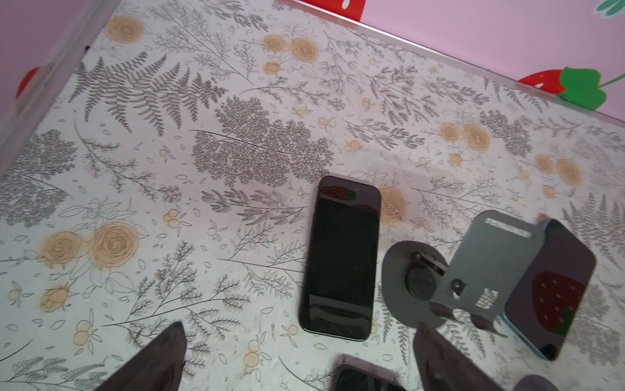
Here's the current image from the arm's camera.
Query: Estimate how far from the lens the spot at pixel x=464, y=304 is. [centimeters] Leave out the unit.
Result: 17.6
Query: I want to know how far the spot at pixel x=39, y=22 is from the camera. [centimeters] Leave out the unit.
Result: 24.4
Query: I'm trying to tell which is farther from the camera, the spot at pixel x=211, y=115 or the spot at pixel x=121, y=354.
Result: spot at pixel x=211, y=115
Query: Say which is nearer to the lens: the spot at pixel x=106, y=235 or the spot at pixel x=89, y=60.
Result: spot at pixel x=106, y=235
